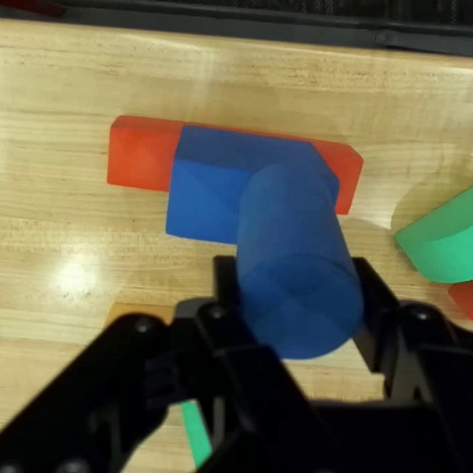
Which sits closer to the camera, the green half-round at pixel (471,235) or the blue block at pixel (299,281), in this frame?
blue block
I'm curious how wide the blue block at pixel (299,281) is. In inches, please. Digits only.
1.4
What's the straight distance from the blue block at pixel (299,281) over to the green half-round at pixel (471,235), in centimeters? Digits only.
20.2
